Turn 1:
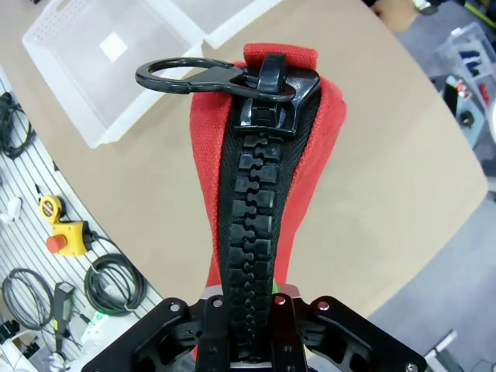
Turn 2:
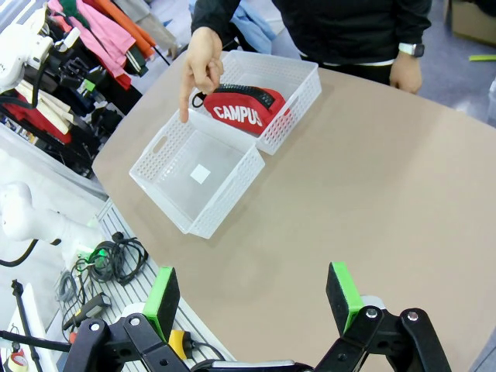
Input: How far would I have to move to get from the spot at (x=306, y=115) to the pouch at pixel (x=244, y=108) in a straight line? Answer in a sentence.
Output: I get 5.2 in.
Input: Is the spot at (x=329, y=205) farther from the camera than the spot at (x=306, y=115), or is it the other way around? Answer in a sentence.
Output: The spot at (x=306, y=115) is farther.
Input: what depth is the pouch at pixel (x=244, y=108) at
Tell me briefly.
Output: Looks like 23.1 in.
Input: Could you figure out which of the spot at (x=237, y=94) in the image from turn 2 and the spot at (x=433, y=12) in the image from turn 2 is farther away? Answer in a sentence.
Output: My answer is the spot at (x=433, y=12) in the image from turn 2.
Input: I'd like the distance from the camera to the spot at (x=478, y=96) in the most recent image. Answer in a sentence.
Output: It's about 48.5 in away.
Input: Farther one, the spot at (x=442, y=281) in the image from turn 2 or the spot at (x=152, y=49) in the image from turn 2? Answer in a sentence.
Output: That would be the spot at (x=152, y=49) in the image from turn 2.
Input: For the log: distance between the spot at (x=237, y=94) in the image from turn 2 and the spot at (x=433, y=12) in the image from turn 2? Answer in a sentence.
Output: The distance is about 92.8 in.
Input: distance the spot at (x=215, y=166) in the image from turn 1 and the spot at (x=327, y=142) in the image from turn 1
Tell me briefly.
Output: 1.9 in
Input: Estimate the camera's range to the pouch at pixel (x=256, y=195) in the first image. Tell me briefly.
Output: Around 3.6 in.
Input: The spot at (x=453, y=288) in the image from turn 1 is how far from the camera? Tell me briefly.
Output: Roughly 55.3 in.
